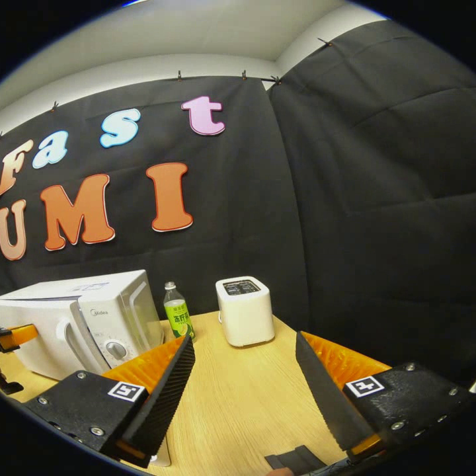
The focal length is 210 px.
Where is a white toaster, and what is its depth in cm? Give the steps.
Pixel: (245, 311)
Endpoints: (219, 314), (271, 308)
Span in pixels = √((271 - 219)² + (314 - 308)²) = 52 px
True span ≈ 12.8 cm
Depth = focal length × true span / span in pixels = 210 × 12.8 / 52 = 51.7 cm
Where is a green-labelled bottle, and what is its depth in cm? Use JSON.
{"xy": [177, 311], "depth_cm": 51.4}
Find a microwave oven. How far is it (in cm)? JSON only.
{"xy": [80, 317], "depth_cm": 27.7}
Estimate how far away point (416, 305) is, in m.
0.487
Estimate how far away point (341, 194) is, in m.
0.771
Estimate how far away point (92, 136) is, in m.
0.700
